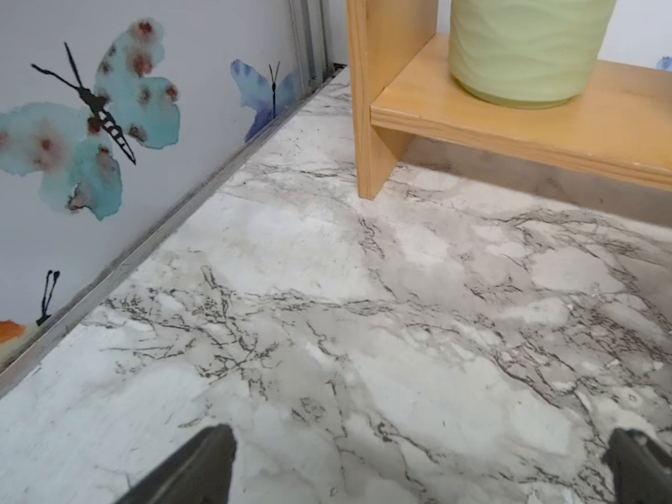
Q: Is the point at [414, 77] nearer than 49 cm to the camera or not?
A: Yes
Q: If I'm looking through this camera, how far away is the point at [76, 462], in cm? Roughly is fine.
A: 20 cm
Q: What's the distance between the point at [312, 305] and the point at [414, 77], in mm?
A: 161 mm
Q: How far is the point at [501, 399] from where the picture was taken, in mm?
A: 191 mm
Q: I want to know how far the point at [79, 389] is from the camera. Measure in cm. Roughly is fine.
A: 23 cm
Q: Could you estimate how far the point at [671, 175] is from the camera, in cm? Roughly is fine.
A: 18 cm
